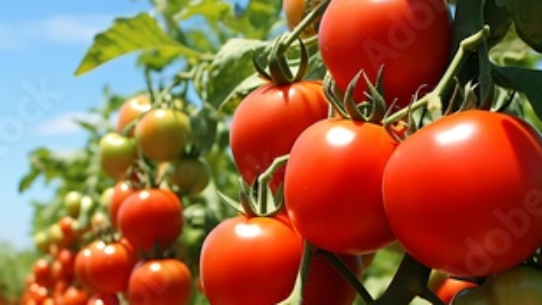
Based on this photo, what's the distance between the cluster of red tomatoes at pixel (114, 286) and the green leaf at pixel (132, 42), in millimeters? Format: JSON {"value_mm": 255}
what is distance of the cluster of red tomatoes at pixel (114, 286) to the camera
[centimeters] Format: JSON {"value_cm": 87.3}
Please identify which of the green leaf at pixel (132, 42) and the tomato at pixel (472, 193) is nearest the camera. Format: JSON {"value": "tomato"}
